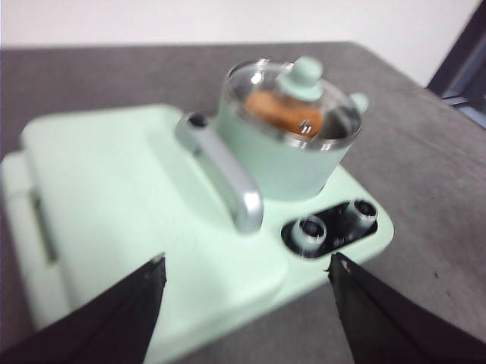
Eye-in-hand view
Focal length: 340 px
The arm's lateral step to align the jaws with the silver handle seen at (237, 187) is 10 millimeters to the left.
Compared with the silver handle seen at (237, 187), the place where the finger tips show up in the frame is lower.
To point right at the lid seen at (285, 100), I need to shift 39 millimeters to the right and 24 millimeters up.
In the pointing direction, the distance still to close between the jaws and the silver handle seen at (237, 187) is 163 millimeters.
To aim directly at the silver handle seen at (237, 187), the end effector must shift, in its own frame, down.
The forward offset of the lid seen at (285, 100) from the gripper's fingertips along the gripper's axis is 271 millimeters.
